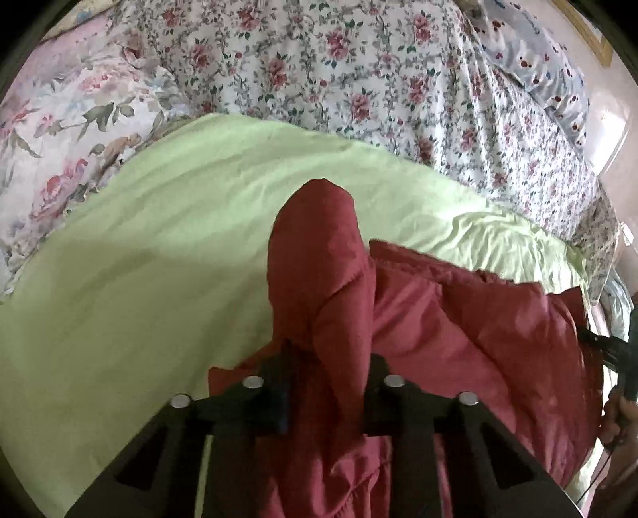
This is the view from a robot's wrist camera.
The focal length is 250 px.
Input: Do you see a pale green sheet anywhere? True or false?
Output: True
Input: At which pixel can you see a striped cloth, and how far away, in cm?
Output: I can't tell, because I don't see any striped cloth.
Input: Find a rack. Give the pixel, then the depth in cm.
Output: I don't see any rack in this image.
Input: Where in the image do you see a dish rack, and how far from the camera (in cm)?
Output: The camera can't see the dish rack from here.
